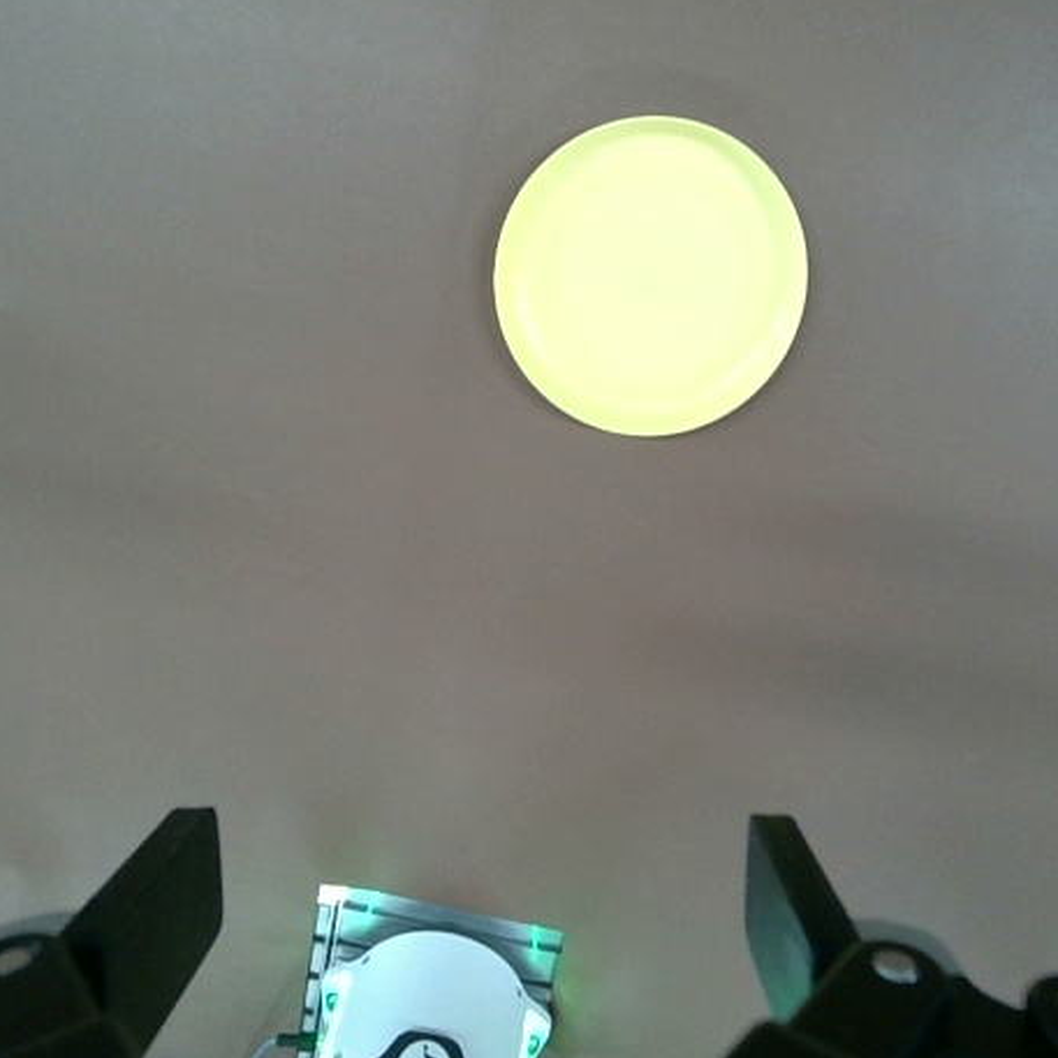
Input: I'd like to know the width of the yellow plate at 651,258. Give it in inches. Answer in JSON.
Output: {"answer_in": 7.3}
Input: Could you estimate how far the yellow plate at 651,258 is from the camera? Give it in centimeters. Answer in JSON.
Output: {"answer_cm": 54.0}
